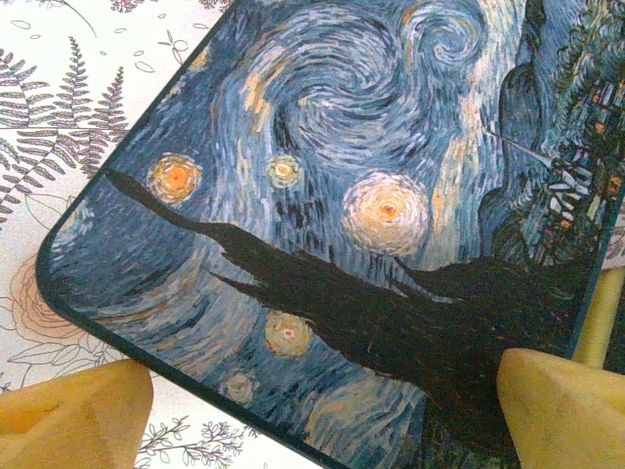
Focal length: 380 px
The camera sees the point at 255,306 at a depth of 98 mm.
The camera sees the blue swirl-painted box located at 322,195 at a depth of 108 mm.
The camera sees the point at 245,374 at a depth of 94 mm.
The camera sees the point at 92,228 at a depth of 97 mm.
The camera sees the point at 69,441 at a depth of 67 mm.
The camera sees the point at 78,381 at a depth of 75 mm.
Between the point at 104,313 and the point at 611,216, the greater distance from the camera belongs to the point at 611,216.
